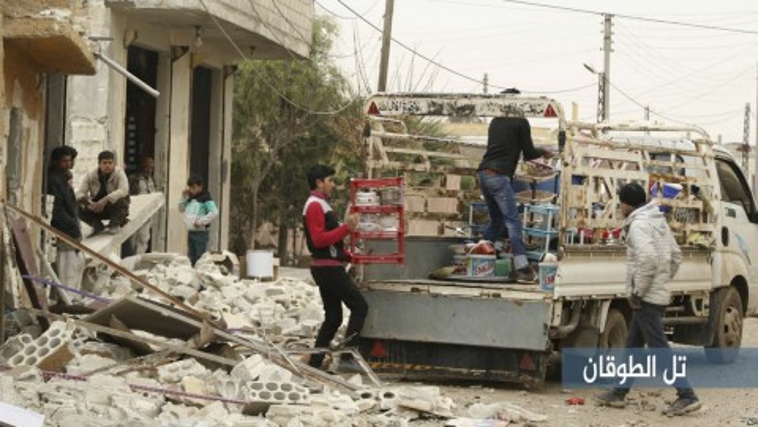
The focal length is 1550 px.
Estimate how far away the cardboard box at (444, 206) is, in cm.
1571.9
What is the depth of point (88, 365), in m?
11.50
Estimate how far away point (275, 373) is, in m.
11.20
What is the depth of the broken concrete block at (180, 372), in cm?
1164.1
